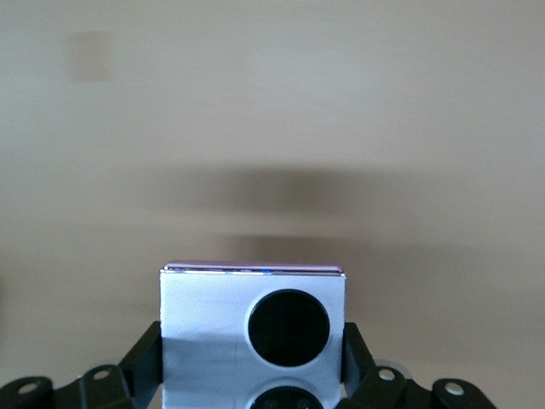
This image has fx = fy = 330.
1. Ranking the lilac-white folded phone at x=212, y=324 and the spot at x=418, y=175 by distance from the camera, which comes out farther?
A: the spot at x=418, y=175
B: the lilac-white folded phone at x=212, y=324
A
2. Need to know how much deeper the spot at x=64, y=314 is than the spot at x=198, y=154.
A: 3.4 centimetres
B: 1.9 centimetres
A
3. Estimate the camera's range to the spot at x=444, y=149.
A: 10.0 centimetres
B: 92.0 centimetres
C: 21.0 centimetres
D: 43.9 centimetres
C
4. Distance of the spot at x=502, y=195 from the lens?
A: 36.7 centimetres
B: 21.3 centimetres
B
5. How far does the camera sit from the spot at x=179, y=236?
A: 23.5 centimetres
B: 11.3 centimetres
A
